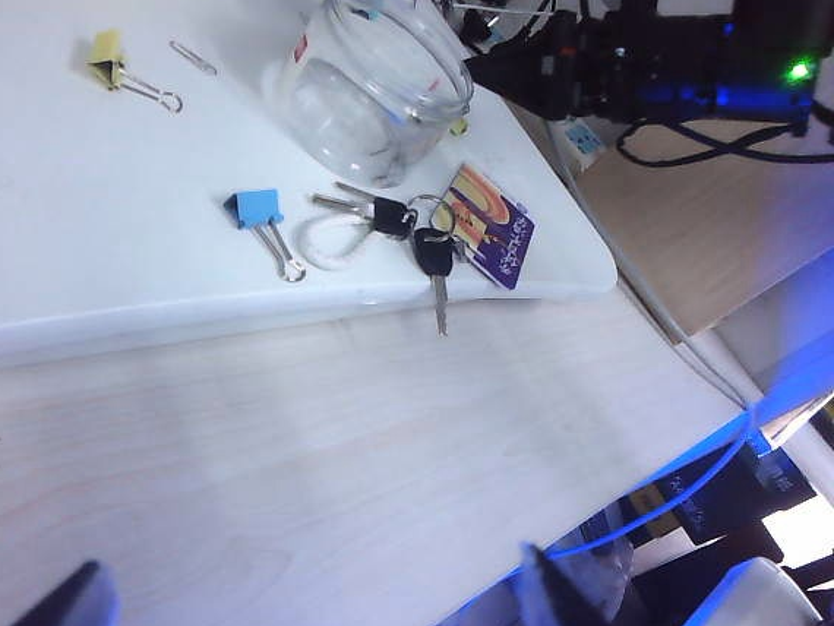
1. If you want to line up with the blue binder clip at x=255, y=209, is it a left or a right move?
left
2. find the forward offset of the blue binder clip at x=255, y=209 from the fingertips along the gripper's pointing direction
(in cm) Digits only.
22.8
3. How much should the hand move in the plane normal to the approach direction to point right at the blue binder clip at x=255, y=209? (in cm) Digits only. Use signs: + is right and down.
-5.0, 3.2
